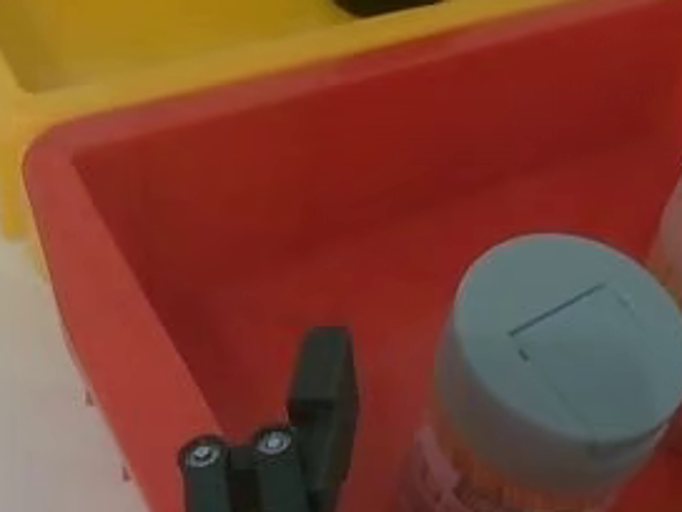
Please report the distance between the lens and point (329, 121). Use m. The depth is 0.256 m.
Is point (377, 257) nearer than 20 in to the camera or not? Yes.
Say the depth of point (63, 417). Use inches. Estimated at 10.3 in.
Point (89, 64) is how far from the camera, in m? Maybe 0.343 m.
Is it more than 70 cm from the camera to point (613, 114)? No.
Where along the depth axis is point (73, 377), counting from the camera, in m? Maybe 0.268 m.
